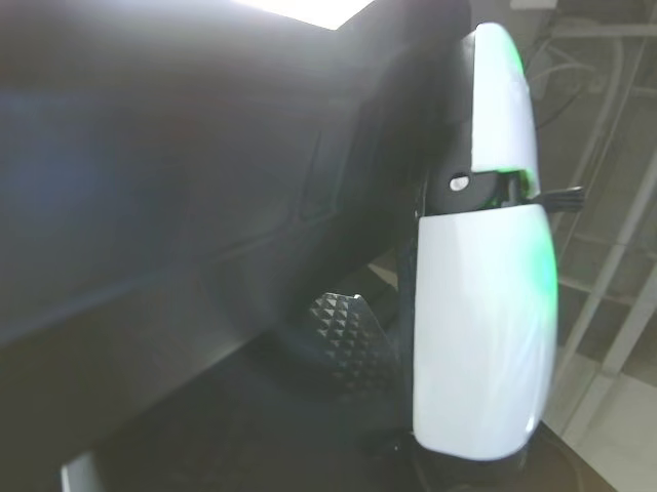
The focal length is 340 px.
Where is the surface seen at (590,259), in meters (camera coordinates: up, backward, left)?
(0.070, -2.183, -1.633)

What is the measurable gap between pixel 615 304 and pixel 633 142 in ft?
3.206

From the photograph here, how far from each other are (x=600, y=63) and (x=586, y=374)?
1965mm

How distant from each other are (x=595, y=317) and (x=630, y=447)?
982 mm

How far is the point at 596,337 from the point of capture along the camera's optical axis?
2.244m

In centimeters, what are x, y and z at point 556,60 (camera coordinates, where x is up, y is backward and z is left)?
(115.7, -183.3, -120.0)

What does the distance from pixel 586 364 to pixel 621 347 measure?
269 mm

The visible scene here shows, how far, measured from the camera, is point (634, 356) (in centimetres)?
219.8

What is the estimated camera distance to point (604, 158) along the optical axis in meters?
1.997

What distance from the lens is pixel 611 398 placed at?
2334mm

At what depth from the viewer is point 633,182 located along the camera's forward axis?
196.4 cm

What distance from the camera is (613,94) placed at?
6.050ft

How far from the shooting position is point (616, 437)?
233.5cm

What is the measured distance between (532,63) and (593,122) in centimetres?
50.7

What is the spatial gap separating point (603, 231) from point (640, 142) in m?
0.535

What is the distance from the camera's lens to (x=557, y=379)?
8.020ft

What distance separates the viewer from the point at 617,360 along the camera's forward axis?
7.105 ft

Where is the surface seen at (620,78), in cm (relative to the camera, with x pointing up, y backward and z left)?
(104.8, -179.1, -153.1)
